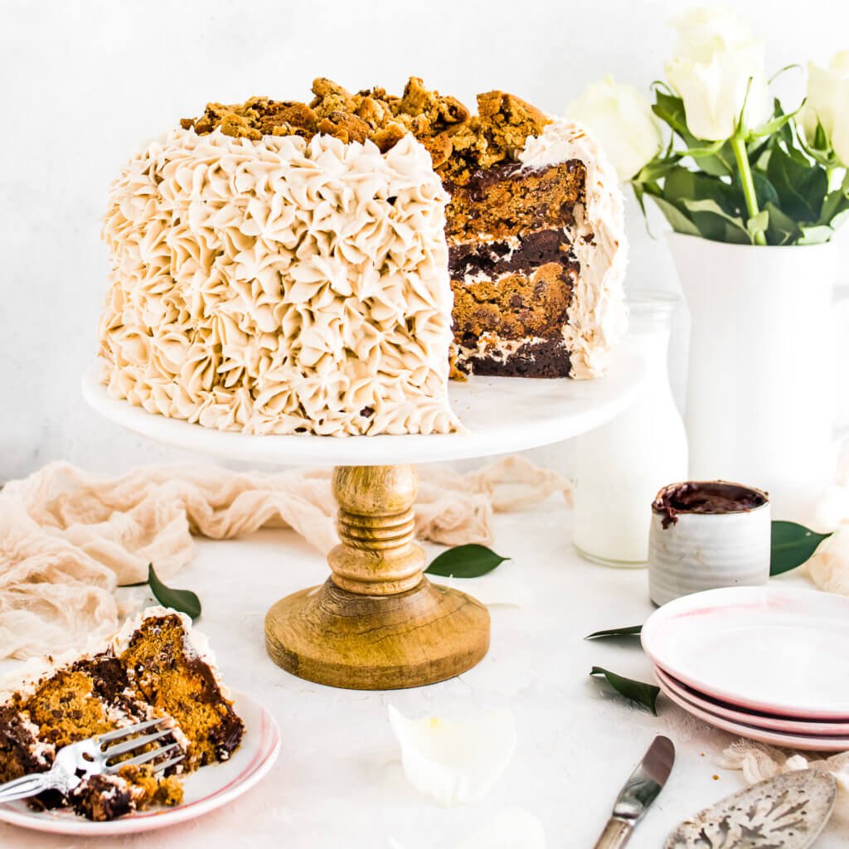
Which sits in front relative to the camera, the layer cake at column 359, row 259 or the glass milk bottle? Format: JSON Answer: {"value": "layer cake"}
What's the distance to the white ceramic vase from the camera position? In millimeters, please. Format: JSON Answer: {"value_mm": 1062}
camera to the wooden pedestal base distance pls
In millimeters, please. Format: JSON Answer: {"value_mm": 917}
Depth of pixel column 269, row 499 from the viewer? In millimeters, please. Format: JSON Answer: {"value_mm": 1093}
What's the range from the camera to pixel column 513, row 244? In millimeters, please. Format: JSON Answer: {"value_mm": 980}
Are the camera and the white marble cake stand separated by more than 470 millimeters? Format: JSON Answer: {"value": true}
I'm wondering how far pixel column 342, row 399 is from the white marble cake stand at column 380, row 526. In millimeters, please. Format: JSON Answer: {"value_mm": 97}
